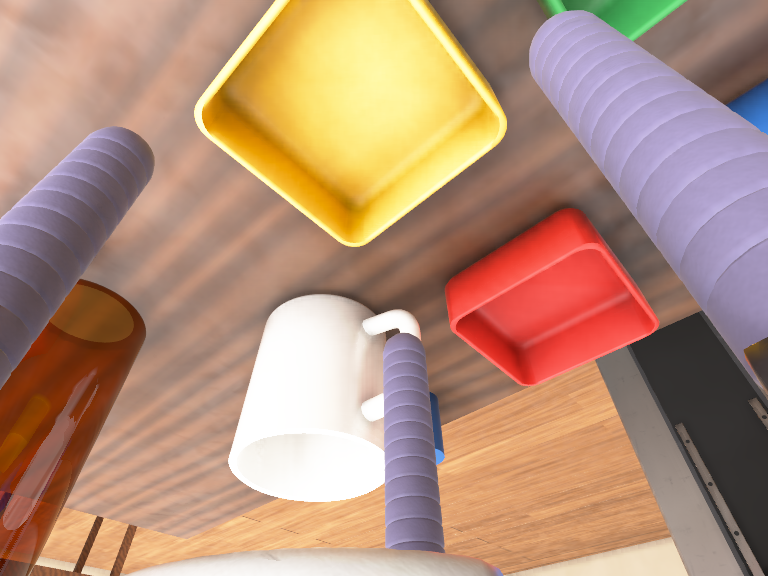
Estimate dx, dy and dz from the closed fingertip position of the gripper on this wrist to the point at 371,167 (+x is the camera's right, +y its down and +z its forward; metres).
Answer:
(0.001, -0.032, 0.078)

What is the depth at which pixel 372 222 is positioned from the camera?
0.692 ft

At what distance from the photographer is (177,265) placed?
263 millimetres

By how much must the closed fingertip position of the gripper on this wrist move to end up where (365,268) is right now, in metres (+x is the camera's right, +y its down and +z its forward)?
(-0.004, 0.015, 0.127)

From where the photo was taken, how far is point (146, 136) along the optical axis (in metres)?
0.21

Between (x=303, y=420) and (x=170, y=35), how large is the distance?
17.4 cm

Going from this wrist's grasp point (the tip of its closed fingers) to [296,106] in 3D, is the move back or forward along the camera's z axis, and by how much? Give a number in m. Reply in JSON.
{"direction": "forward", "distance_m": 0.058}

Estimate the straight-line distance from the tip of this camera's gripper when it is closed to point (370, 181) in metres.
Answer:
0.09

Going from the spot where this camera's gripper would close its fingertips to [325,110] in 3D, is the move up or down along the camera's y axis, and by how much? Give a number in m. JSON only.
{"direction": "up", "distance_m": 0.052}

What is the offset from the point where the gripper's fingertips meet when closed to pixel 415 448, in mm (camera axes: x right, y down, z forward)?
(17, 77, 1)

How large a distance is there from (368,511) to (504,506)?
76.5 cm

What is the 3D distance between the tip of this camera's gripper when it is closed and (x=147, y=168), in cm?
5.9

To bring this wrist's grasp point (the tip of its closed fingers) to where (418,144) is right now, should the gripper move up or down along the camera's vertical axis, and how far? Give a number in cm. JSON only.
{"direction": "up", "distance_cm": 4.1}

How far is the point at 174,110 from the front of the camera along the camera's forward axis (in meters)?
0.20

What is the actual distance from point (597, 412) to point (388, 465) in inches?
76.11

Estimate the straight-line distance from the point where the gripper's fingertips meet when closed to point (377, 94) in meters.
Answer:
0.08

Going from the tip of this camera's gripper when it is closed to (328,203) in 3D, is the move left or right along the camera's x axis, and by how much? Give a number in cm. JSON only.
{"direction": "left", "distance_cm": 2.0}

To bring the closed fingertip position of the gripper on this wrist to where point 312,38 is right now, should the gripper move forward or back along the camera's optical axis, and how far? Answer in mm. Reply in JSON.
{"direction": "forward", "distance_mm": 39}

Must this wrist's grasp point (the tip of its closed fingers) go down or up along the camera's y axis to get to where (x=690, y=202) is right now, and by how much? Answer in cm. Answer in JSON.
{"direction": "down", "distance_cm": 1.7}

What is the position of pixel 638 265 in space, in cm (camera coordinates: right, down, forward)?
(15.2, -1.3, 26.6)
